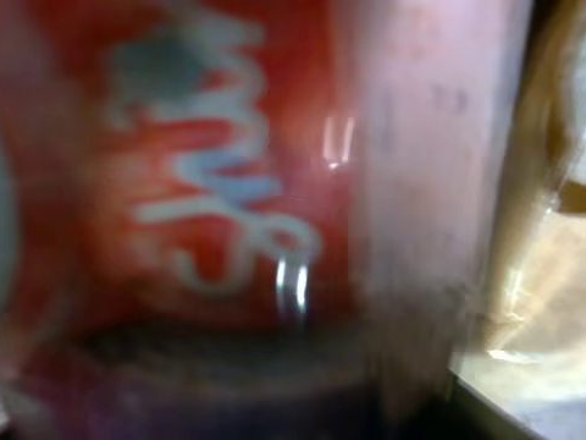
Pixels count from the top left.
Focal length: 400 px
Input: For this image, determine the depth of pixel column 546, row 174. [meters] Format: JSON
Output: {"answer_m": 0.075}
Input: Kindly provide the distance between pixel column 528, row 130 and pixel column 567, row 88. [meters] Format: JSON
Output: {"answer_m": 0.009}
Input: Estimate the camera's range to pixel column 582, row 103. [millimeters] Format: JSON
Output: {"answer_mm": 72}
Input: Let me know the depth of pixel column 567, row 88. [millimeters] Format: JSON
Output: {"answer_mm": 71}
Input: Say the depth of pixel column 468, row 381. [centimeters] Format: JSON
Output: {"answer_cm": 9.6}
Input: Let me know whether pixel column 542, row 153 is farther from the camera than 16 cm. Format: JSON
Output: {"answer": false}
